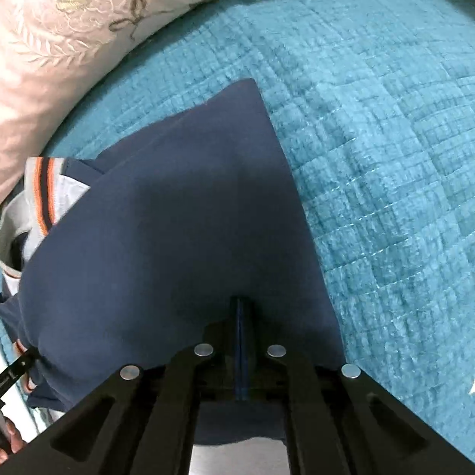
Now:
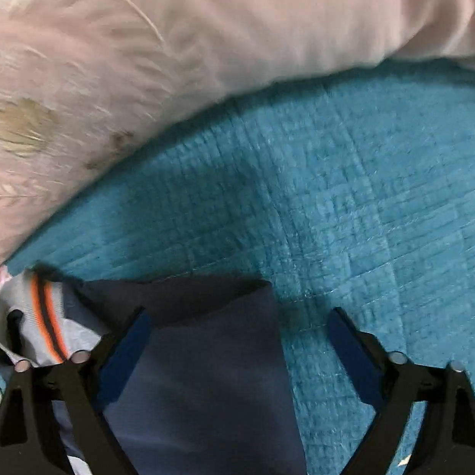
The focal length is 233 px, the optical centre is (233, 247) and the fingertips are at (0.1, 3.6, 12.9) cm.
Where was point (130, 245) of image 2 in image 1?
[135, 109]
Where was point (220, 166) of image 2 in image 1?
[212, 39]
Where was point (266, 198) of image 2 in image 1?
[247, 43]
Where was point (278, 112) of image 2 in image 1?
[253, 6]
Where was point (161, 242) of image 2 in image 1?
[161, 97]
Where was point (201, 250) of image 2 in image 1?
[196, 92]
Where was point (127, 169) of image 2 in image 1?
[139, 64]
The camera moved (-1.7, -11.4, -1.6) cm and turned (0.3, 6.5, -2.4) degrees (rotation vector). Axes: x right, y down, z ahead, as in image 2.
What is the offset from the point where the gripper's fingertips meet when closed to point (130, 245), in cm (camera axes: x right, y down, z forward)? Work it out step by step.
In image 1: (135, 109)
Lens distortion: too large to triangulate
Depth ≈ 16.4 cm
Right of the camera ≈ -7.8 cm
Down from the camera ≈ -0.1 cm
From the fingertips = (right, down, depth) - fingertips = (-7.8, -0.1, 16.4) - (0.1, 3.6, 12.9) = (-7.9, -3.7, 3.5) cm
Between the fingers? no
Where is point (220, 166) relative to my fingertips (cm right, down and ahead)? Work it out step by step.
In image 1: (212, 39)
Lens distortion: too large to triangulate
Depth ≈ 14.7 cm
Right of the camera ≈ -0.9 cm
Down from the camera ≈ -5.3 cm
From the fingertips = (right, down, depth) - fingertips = (-0.9, -5.3, 14.7) - (0.1, 3.6, 12.9) = (-1.0, -8.9, 1.8) cm
Between the fingers? no
